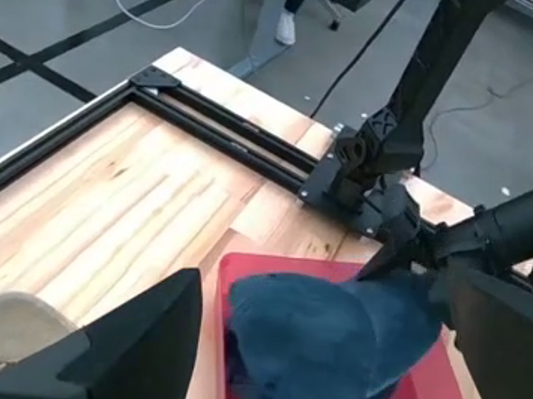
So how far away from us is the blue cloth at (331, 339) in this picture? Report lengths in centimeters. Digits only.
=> 43.1
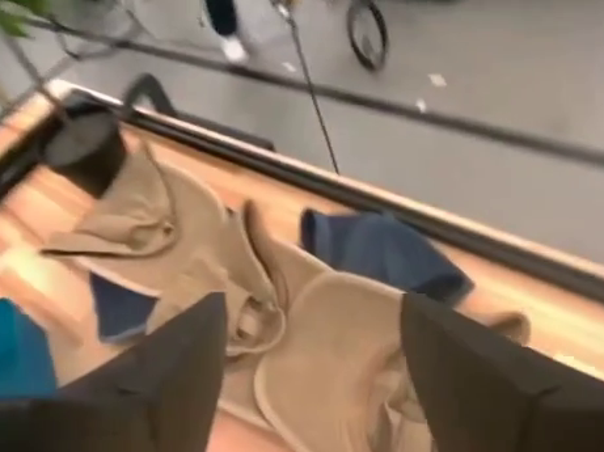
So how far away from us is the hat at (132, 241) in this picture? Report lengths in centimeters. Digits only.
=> 51.7
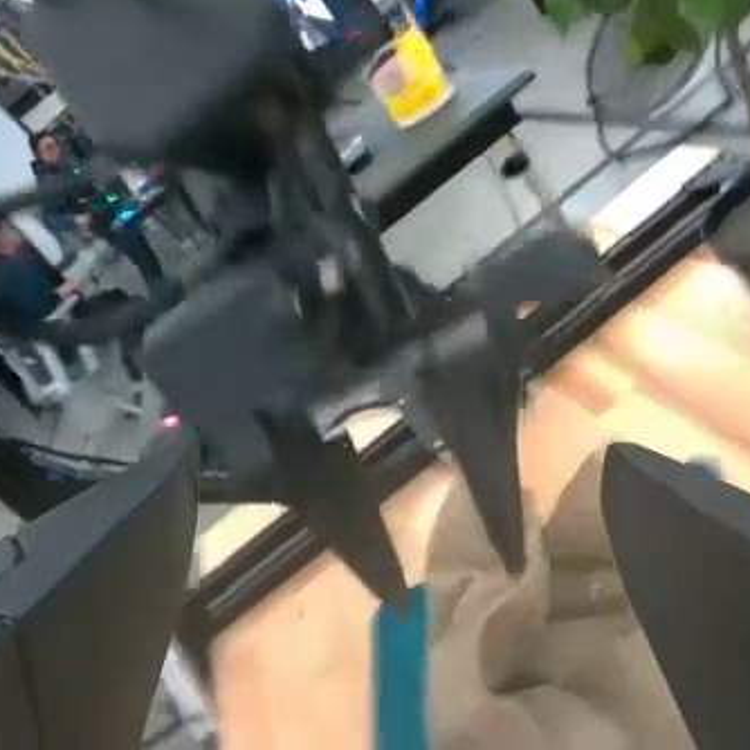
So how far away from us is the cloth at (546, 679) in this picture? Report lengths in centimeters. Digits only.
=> 35.1
